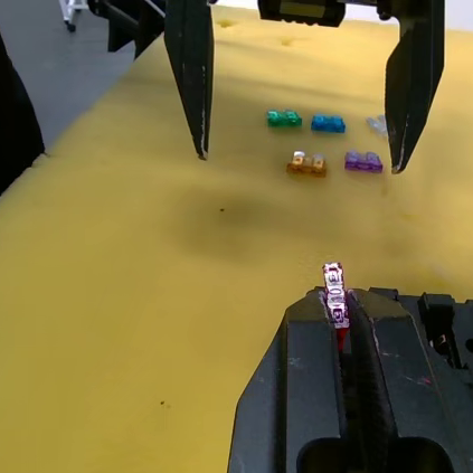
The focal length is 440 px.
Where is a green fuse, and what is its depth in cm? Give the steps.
Position in the image: (287, 117)
Edges: (267, 118), (301, 118)
Size in pixels = 301 - 267 = 34 px
Physical size ≈ 1.9 cm
Distance = focal length * physical size / size in pixels = 440 * 1.9 / 34 = 24.6 cm
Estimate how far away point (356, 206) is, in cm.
20.8
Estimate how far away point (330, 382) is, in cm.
6.5
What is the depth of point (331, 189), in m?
0.215
